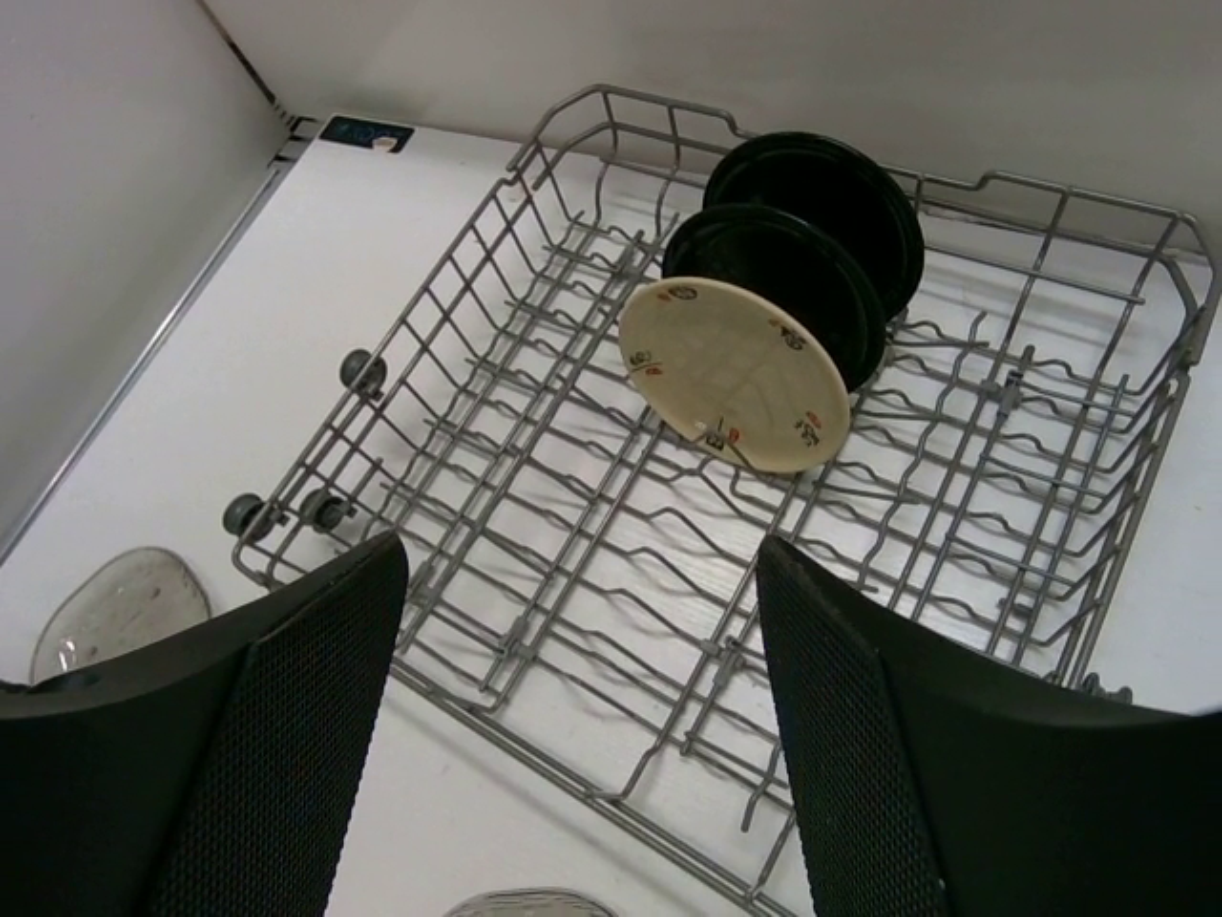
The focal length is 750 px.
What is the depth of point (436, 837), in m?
0.454
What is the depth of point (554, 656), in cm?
48.1
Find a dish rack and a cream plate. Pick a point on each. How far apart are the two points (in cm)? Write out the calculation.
Dish rack: at (579, 621), depth ≈ 48.7 cm
Cream plate: at (718, 362), depth ≈ 45.8 cm
Offset across the image ≈ 18.6 cm
Depth offset = 48.7 - 45.8 = 2.9 cm
Straight-line distance = √(offset across the image² + depth offset²) = √(18.6² + 2.9²) = 18.8 cm
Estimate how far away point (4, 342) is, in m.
0.658
